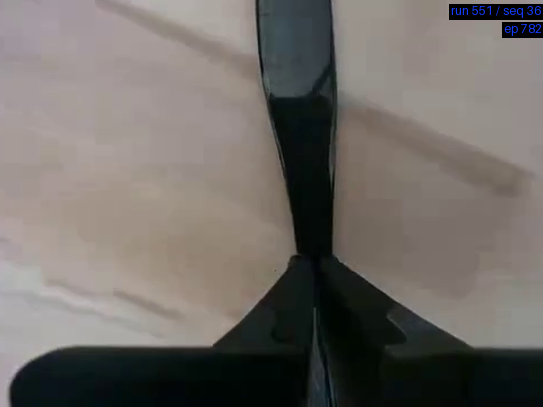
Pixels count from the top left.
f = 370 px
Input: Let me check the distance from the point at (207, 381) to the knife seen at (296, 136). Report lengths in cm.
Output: 8 cm
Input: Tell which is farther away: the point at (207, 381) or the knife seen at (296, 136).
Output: the knife seen at (296, 136)
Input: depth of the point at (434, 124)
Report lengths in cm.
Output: 10 cm
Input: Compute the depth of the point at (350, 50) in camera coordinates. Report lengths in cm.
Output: 10 cm
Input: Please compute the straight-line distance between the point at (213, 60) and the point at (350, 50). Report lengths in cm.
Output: 4 cm
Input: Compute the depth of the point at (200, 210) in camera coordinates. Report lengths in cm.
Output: 12 cm
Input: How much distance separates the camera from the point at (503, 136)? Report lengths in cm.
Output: 10 cm
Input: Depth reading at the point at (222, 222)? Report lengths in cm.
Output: 12 cm
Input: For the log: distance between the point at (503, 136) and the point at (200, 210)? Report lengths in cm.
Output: 9 cm
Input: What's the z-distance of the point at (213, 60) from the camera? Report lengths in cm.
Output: 11 cm
